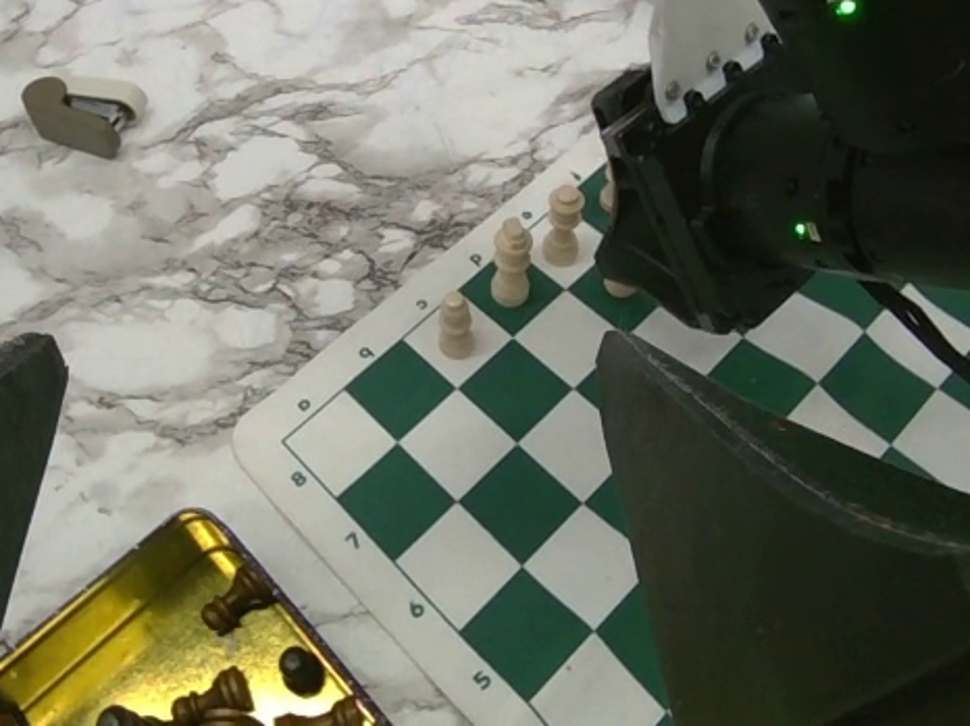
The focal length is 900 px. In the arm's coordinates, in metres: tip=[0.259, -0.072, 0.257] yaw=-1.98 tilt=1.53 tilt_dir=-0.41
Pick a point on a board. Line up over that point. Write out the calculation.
Board: at (425, 456)
Where the gripper would land: (416, 679)
Offset right in the image: about 0.007 m
Offset up in the image: about 0.088 m
Image right, in the arm's axes = (cos(yaw), sin(yaw)) = (cos(-1.98), sin(-1.98)) = (-0.398, -0.917)
Image up, in the arm's axes = (-sin(yaw), cos(yaw)) = (0.917, -0.398)
Move = offset right * image right + offset up * image up = 0.007 * (-0.398, -0.917) + 0.088 * (0.917, -0.398) = (0.078, -0.041) m
Target = tip + move = (0.259, -0.072) + (0.078, -0.041) = (0.337, -0.113) m
Length of the move = sqrt(0.078^2 + (-0.041)^2) = 0.088 m
Already lined up (within 0.02 m)? 0.088 >= 0.02, so no
